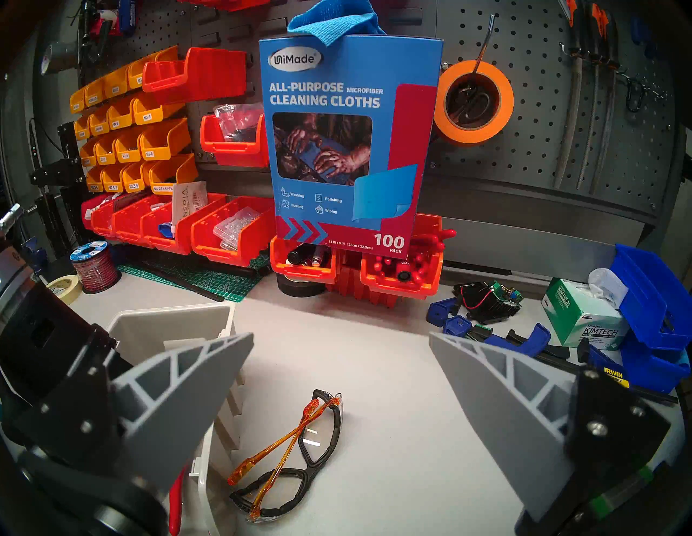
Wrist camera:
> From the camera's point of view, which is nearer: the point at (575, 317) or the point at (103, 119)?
The point at (575, 317) is closest.
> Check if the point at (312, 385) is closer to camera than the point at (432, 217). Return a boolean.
true
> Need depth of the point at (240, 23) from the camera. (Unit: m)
That's 0.389 m.
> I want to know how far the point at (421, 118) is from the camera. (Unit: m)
That's 0.240 m.
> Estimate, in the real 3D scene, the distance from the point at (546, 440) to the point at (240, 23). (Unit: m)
About 0.622 m, straight-line.
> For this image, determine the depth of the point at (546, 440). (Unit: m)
Estimated at 0.047 m.
